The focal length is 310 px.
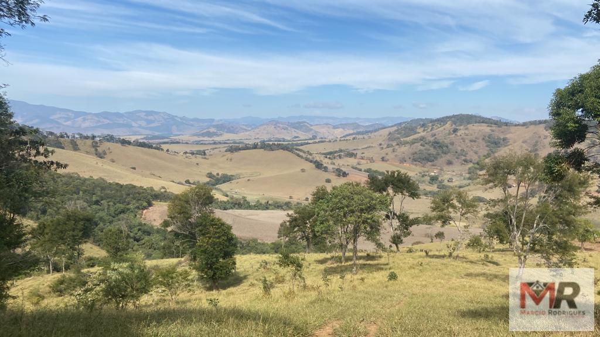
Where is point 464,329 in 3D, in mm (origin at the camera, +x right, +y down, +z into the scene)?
(4546, 4449, 8500)

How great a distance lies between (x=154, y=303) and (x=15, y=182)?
10.7 metres

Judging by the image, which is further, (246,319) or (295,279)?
(295,279)

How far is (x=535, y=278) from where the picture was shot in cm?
2148

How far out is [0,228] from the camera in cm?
1557

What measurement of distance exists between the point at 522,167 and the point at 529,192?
2.47 meters

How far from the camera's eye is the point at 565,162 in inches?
437

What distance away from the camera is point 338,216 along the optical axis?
90.0 ft

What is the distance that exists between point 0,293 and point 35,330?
12049mm

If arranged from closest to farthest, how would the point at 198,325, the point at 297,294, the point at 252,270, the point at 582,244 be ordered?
the point at 198,325 < the point at 297,294 < the point at 252,270 < the point at 582,244

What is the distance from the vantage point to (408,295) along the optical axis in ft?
56.7

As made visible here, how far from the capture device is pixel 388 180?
43.2m

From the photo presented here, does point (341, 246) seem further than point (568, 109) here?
Yes

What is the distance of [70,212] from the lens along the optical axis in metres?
48.6

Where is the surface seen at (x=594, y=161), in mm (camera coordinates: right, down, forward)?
(11317, -282, 11812)

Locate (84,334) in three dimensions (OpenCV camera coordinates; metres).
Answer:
(-4.59, 3.55, 6.55)

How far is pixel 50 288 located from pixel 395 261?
36323 mm

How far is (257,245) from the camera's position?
260ft

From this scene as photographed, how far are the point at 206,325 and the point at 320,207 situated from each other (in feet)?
74.0

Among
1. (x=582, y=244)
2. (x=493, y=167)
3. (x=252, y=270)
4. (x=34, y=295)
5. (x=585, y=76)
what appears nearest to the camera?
(x=585, y=76)

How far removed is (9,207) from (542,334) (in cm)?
2137

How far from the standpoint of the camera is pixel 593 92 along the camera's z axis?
31.1 ft

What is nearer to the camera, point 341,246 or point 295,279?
point 295,279
